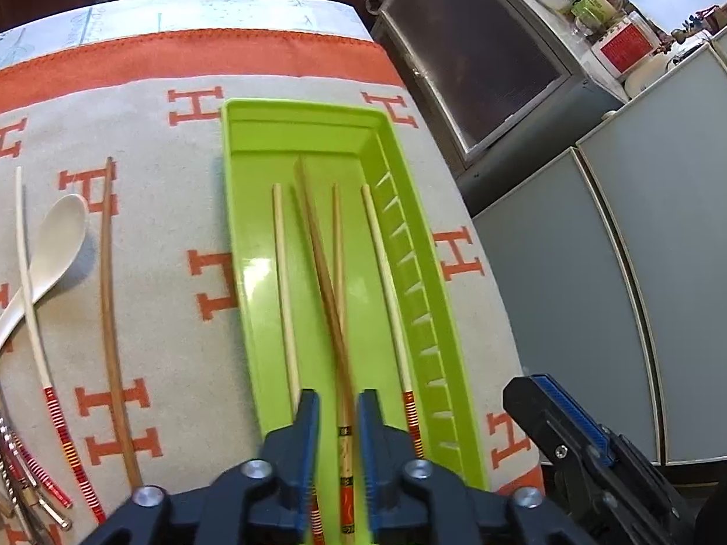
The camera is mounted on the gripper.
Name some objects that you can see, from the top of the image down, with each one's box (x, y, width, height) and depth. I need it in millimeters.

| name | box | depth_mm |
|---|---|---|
| wooden chopstick | [296, 157, 58, 249] | 216 |
| wooden chopstick | [15, 166, 91, 357] | 144 |
| wooden chopstick | [362, 185, 62, 274] | 240 |

